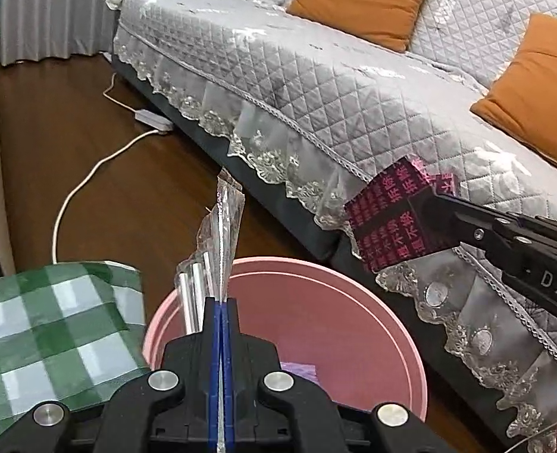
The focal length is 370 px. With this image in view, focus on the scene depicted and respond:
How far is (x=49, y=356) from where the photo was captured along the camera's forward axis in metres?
0.193

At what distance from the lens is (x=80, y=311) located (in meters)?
0.228

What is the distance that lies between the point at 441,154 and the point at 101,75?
62.36 inches

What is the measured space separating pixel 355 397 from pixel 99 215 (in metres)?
0.654

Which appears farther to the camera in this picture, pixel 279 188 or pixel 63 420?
pixel 279 188

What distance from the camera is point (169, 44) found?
0.953m

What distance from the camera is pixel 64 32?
1.532m

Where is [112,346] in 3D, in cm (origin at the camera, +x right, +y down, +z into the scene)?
(-10.7, 8.1, 21.5)

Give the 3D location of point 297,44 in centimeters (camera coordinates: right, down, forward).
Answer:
(4.9, -36.4, 67.7)

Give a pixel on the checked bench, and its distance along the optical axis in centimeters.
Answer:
(12,334), 19.3 centimeters

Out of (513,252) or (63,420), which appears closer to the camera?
(63,420)

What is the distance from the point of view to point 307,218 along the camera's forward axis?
71.9cm

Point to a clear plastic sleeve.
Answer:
(222, 239)

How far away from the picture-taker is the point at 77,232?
69.3cm

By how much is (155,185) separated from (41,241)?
33.7 cm

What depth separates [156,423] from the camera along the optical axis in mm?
68

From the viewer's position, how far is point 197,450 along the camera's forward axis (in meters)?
0.065

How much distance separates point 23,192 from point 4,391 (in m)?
0.759

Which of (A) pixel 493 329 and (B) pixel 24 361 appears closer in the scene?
(B) pixel 24 361
